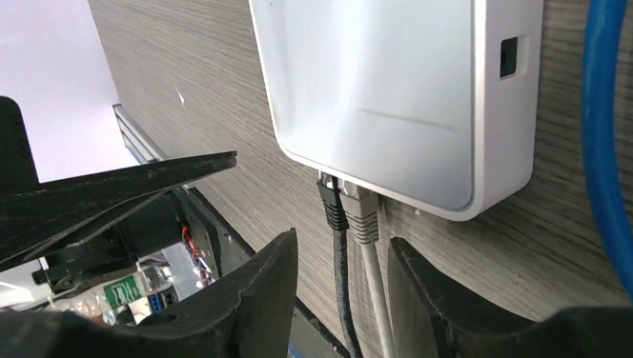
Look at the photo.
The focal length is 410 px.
<question>Find which of point (x=578, y=125) and the gray plug at (x=361, y=216) lies farther from the camera.</question>
<answer>My answer is the gray plug at (x=361, y=216).</answer>
<question>How much farther from the camera is point (x=101, y=153) than point (x=411, y=285)?</question>
<answer>Close to 63.1 centimeters.</answer>
<question>What's the spatial distance between the black plug at (x=331, y=201) and the gray plug at (x=361, y=216)?</question>
<answer>Best guess: 1.9 centimeters.</answer>
<question>Hey, which is nearer the camera, the black plug at (x=331, y=201) or point (x=564, y=271)?</question>
<answer>It's point (x=564, y=271).</answer>
<question>Point (x=1, y=207): less than 20 centimeters from camera?</question>
<answer>Yep</answer>
<question>What's the distance between point (x=411, y=285) and point (x=1, y=207)?</question>
<answer>About 10.8 centimeters apart.</answer>
<question>Distance between point (x=15, y=250) and point (x=578, y=125) please</question>
<answer>They're about 14.8 centimeters apart.</answer>
<question>Which is further into the scene, point (x=15, y=250) or point (x=442, y=26)?</question>
<answer>Farther: point (x=15, y=250)</answer>
